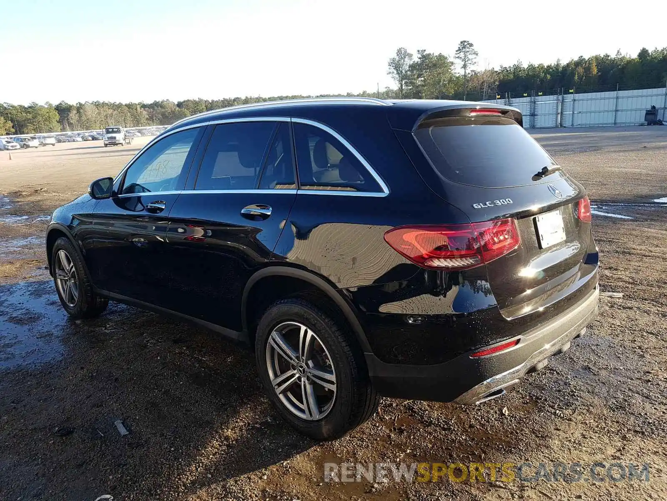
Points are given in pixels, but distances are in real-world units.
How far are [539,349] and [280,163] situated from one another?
70.5 inches

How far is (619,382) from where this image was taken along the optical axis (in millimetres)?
3414

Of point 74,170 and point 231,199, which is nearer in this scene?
point 231,199

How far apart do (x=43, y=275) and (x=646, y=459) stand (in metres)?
6.85

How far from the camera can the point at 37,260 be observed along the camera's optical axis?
24.7ft

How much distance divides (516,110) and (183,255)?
8.05 ft

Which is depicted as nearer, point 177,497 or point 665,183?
point 177,497

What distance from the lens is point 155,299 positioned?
13.1 feet

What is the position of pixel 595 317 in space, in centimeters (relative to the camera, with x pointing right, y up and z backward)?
(166, -43, -321)

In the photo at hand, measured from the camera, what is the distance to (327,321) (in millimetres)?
2664

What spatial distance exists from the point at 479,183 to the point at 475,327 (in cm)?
71

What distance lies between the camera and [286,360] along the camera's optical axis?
3.03 metres

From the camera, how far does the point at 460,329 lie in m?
2.33

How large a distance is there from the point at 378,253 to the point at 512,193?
30.4 inches

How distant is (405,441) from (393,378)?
0.62 meters

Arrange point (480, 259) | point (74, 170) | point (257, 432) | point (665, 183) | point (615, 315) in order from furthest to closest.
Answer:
1. point (74, 170)
2. point (665, 183)
3. point (615, 315)
4. point (257, 432)
5. point (480, 259)

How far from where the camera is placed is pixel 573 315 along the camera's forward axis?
284 centimetres

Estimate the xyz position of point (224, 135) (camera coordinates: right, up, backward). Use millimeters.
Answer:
(-757, 801, -3531)

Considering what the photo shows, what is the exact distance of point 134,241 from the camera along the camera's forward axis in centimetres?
402

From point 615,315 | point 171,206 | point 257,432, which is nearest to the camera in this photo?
point 257,432

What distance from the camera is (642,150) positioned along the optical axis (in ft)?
66.9

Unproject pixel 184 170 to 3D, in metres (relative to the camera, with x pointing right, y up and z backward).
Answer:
(-1.10, 0.59, -3.73)

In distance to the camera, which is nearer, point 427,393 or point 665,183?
point 427,393
